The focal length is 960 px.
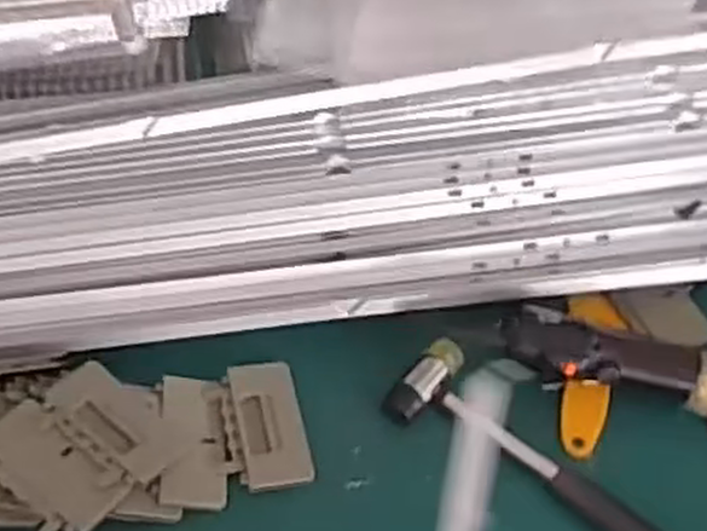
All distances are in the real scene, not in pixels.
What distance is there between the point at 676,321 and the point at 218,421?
0.319 meters

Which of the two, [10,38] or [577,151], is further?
[577,151]

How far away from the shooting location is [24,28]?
1.867 feet

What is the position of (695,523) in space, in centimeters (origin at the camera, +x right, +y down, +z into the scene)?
(20.9, 15.7, 58.3)

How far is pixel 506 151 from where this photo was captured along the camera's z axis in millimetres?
678

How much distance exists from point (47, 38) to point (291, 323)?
0.758 ft

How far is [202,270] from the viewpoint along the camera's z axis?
0.648 m

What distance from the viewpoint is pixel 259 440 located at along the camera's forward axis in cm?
59.2

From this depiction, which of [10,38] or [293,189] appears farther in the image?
[293,189]

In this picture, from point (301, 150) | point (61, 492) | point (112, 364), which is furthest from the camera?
point (301, 150)

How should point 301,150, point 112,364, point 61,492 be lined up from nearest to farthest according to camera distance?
point 61,492 → point 112,364 → point 301,150

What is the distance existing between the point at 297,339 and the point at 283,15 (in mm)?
212

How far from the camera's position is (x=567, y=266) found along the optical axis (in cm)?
65.7

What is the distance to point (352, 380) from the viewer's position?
0.621 metres

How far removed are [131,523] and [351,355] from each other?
0.571 ft

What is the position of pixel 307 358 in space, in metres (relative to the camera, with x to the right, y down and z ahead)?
(-0.030, 0.061, 0.627)

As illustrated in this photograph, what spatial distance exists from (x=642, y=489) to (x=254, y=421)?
245 mm

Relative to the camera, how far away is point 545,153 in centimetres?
67.9

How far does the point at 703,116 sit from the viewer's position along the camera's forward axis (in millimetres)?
707

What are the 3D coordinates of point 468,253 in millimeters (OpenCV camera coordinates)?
(78, -8, 654)

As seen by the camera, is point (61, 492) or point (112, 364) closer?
point (61, 492)

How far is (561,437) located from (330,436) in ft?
0.482

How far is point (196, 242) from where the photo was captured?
0.655m
